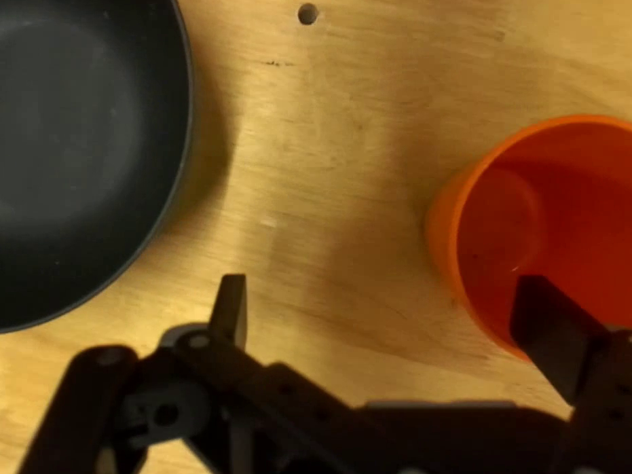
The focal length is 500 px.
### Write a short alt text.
A black robot gripper over a wooden surface with a dark bowl and an orange cup.

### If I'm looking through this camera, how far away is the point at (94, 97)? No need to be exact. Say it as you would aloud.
two hundred thirty-seven millimetres

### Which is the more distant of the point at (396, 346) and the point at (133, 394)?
the point at (396, 346)

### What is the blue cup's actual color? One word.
Orange

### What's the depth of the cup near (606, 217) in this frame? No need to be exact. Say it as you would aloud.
two hundred one millimetres

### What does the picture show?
A wrist-camera view of a black gripper above a wooden surface, with a dark round bowl on the left and an orange cup on the right.

